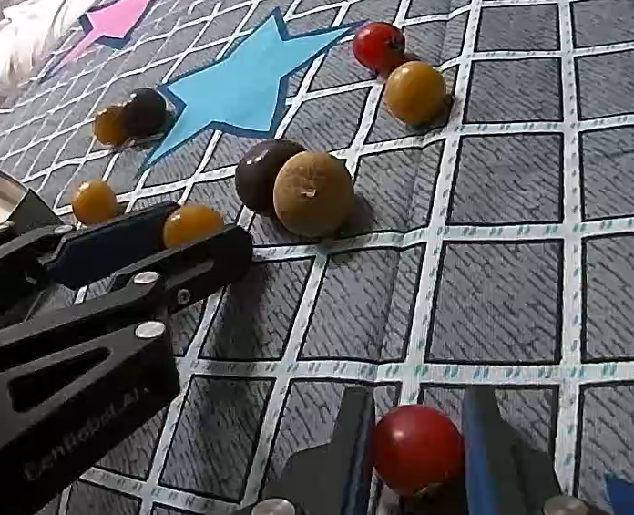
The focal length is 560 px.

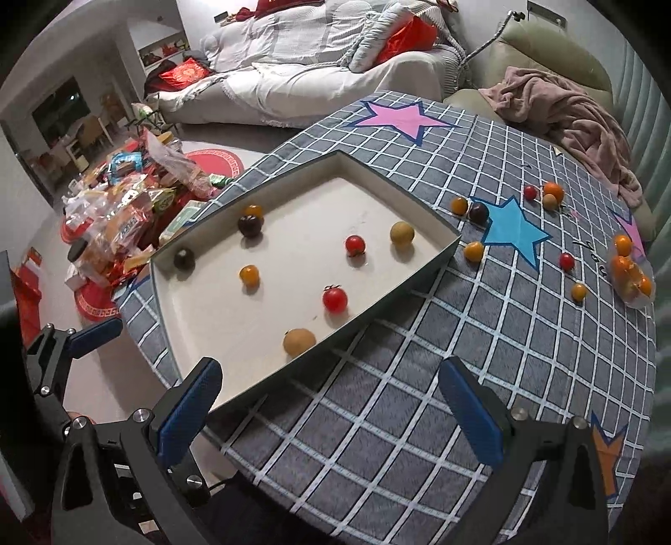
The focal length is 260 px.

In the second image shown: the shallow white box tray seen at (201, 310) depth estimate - 248mm
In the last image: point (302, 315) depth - 234mm
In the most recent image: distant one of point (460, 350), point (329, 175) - point (329, 175)
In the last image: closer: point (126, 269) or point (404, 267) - point (404, 267)
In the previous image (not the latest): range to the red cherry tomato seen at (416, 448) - 108mm
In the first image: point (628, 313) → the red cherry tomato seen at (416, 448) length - 62mm
